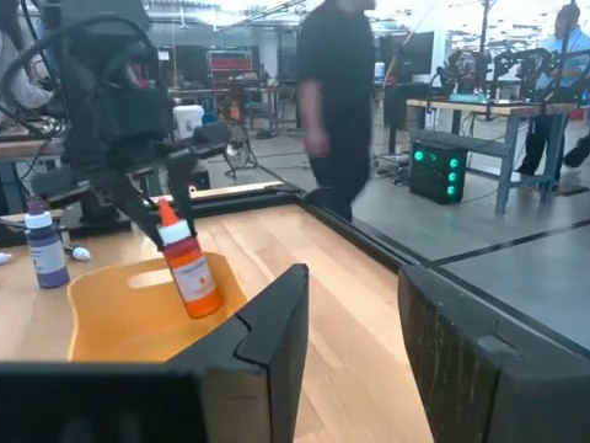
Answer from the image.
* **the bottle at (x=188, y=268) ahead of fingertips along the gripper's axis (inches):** 8.9
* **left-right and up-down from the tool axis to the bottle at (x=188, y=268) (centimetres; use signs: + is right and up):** [-12.6, -11.0]
